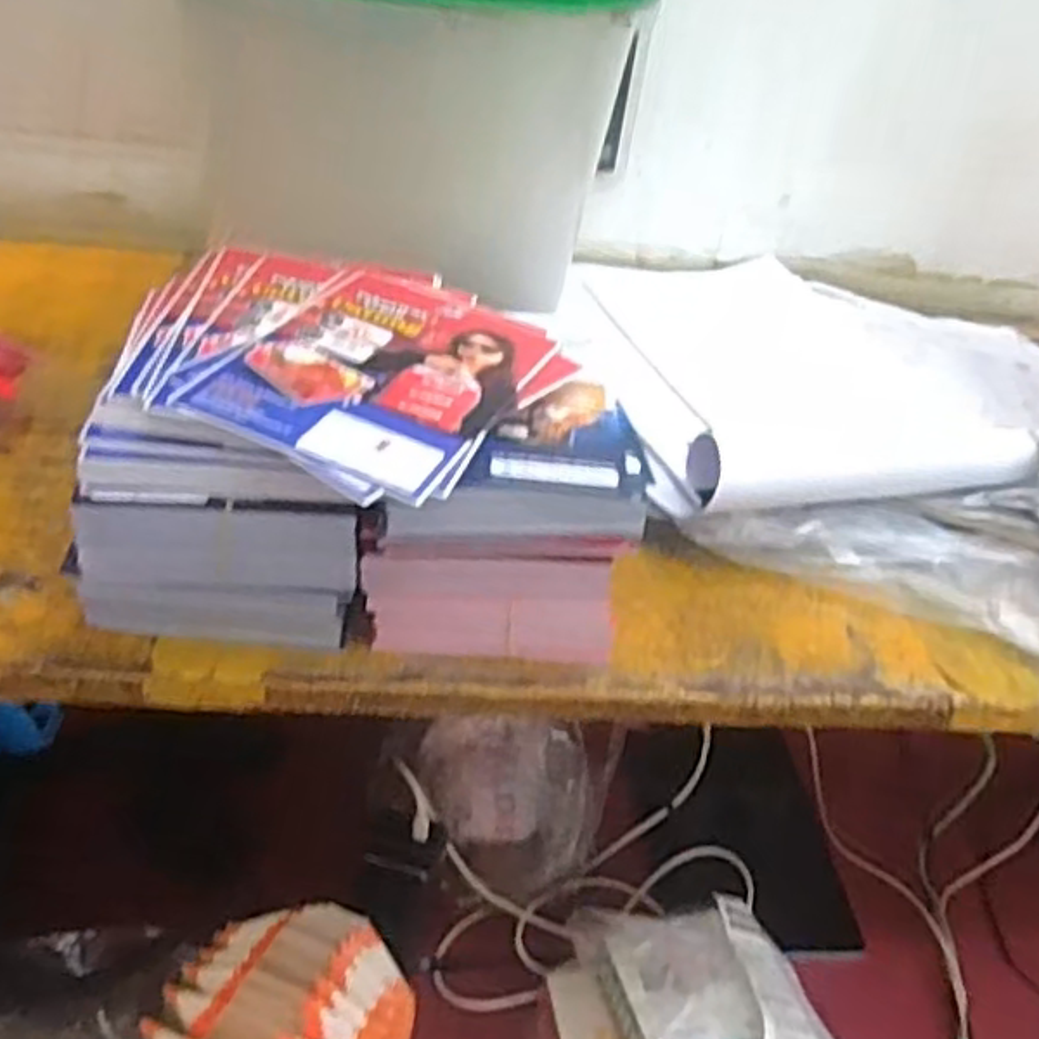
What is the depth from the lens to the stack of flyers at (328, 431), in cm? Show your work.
Edges: (76, 456), (646, 456)
Real size across the line of sight ≈ 24.9 cm
Size in pixels = 646 - 76 = 570 px
Focal length ≈ 990 px
Distance from the camera = focal length · real size / size in pixels = 990 · 24.9 / 570 = 43.2 cm
